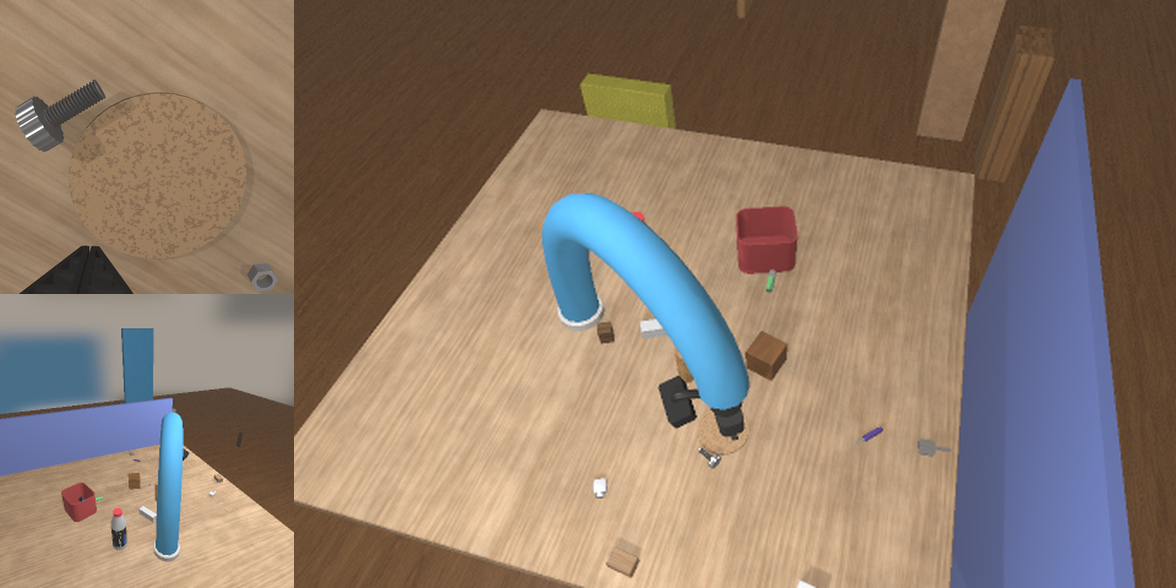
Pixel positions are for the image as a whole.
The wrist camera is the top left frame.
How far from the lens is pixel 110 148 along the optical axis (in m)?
0.160

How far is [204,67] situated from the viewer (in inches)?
6.13

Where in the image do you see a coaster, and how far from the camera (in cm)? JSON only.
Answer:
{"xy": [157, 175], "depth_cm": 16.6}

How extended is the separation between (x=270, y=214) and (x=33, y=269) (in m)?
0.134

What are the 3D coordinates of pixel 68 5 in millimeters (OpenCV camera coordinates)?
(-35, -63, 144)

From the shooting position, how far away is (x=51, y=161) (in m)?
0.164

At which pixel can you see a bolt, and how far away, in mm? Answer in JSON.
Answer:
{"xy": [49, 119], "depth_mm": 142}

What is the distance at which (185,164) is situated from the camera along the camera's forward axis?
165 mm

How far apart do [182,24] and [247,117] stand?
2.14 inches

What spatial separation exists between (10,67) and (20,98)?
0.049ft

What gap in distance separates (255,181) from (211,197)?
0.025 meters

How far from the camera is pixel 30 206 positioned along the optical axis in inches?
6.73

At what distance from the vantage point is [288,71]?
159 mm

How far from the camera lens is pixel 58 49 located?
14.9 centimetres

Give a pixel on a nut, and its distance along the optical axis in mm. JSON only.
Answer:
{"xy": [263, 282], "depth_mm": 190}

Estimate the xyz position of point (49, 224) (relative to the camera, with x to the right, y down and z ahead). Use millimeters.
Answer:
(-52, 42, 175)

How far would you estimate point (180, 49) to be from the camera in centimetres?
15.3
